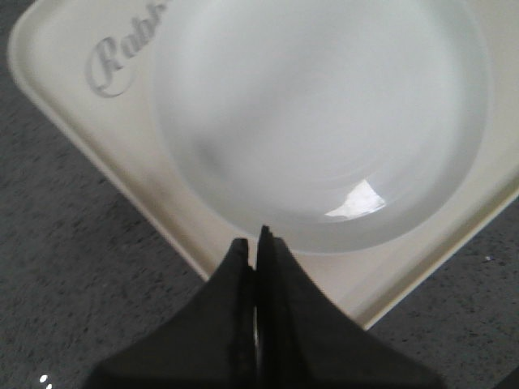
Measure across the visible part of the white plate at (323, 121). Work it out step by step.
Actual span ≈ 17.8 cm
Edge pixels: (159, 126), (485, 126)
Apparent span = 485 - 159 = 326 px
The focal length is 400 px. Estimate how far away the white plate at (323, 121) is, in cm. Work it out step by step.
Distance = focal length * actual span / apparent span = 400 * 17.8 / 326 = 21.8 cm
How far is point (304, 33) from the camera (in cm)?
23.6
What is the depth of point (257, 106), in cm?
23.7
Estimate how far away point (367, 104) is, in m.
0.233
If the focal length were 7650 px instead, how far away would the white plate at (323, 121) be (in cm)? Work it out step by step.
Distance = focal length * actual span / apparent span = 7650 * 17.8 / 326 = 417.7 cm
